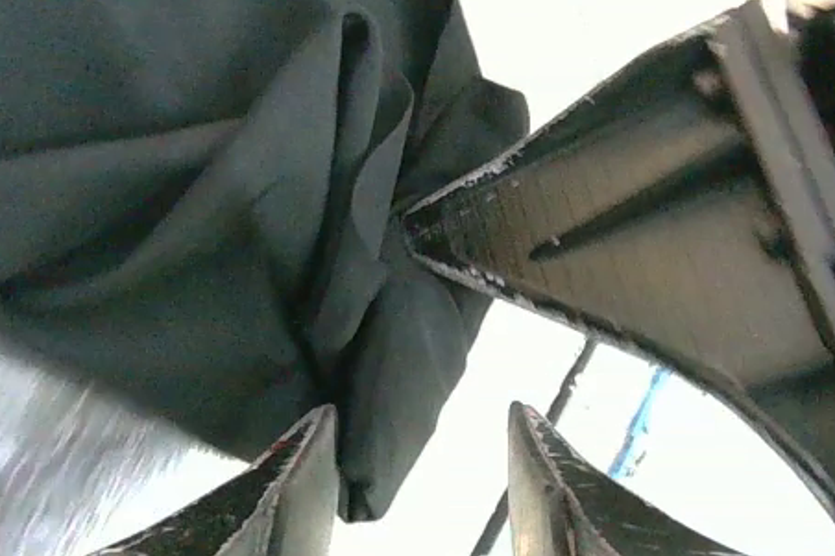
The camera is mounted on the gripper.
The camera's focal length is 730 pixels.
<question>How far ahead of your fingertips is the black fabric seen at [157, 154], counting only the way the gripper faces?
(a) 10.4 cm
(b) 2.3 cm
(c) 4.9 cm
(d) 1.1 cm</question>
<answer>(b)</answer>
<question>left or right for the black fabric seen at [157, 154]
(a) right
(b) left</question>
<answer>(b)</answer>
